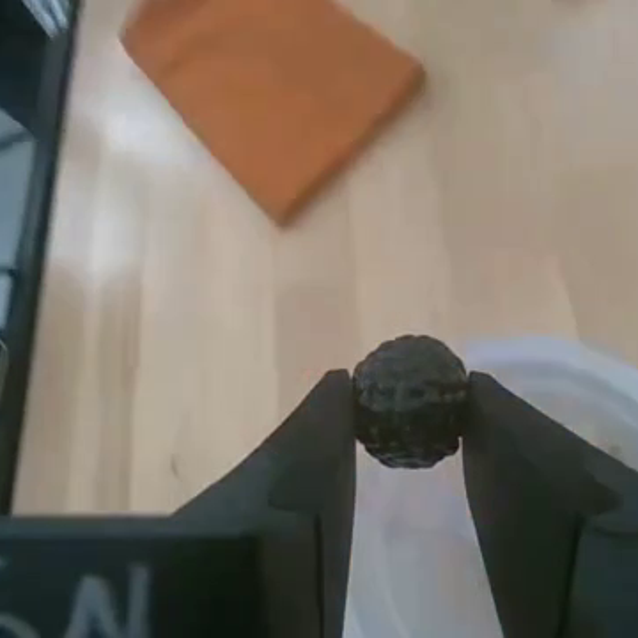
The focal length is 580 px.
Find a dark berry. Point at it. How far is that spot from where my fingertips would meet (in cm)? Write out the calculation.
Where the fingertips would meet: pixel (408, 415), depth ~ 10.9 cm
Dark berry: pixel (410, 403), depth ~ 9.8 cm
Forward = object depth - fingertip depth = 9.8 - 10.9 = -1.1 cm
Right of the fingertips ~ -0.1 cm
Down from the fingertips ~ -0.4 cm
Distance = sqrt(forward**2 + right**2 + down**2) = sqrt((-1.1)**2 + (-0.1)**2 + (-0.4)**2) = 1.2 cm
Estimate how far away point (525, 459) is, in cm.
7.4
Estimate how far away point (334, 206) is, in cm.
30.6
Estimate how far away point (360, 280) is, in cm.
28.4
